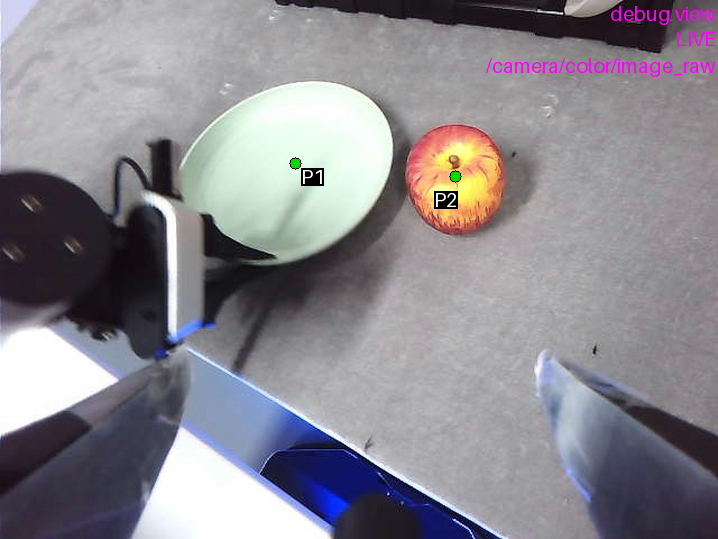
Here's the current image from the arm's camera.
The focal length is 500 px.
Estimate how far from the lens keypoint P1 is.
About 471 mm

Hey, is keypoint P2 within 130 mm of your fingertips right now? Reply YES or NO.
NO

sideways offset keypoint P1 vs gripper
Left 66 mm

